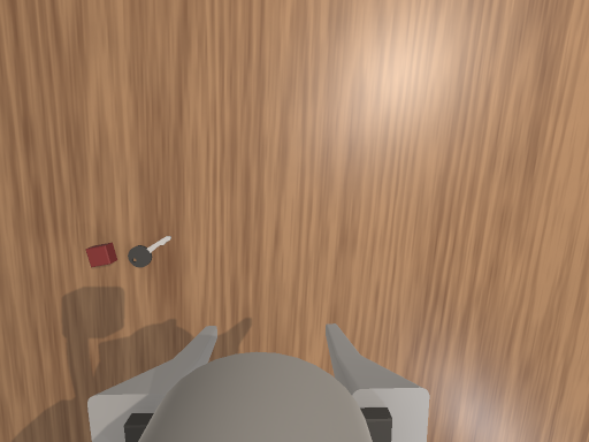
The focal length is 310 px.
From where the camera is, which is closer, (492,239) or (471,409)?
(492,239)

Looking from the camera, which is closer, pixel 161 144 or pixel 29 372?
pixel 161 144

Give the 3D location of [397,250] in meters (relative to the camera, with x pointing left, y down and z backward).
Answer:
(-0.104, 0.030, -0.308)

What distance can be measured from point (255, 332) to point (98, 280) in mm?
163

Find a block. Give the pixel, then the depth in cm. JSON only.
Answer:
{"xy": [101, 254], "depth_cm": 28.1}

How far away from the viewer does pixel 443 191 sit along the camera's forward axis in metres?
0.300

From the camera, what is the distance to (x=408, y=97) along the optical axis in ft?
0.928

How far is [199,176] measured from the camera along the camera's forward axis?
0.286m

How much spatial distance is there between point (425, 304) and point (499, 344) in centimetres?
9.9

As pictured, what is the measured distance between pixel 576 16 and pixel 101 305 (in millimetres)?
524

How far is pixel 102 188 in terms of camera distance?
28.4 centimetres

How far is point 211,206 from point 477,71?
0.278 metres

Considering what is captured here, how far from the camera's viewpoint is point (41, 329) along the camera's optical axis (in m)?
0.305

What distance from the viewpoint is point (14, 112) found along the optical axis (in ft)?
0.885

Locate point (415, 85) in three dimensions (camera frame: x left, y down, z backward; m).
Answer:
(-0.112, -0.125, -0.281)

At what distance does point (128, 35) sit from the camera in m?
0.263

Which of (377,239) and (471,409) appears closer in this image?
(377,239)

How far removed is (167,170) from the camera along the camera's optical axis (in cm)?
28.4

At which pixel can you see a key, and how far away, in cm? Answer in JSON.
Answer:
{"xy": [144, 253], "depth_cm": 29.4}
